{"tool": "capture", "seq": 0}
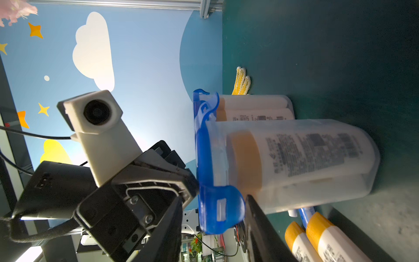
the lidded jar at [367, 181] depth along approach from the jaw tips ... 26 mm
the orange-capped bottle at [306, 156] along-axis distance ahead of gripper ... 28 mm
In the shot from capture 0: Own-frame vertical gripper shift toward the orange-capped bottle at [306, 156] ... Up
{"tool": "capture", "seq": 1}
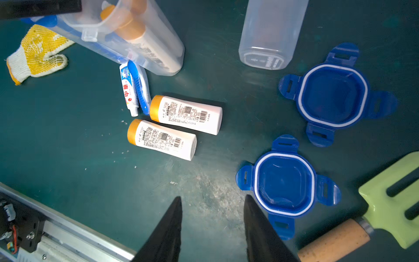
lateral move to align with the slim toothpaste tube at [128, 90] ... 146 mm to the left
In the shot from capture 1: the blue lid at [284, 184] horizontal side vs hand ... Right
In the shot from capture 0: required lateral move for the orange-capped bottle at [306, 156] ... Right
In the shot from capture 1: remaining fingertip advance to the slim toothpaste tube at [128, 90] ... 192 mm
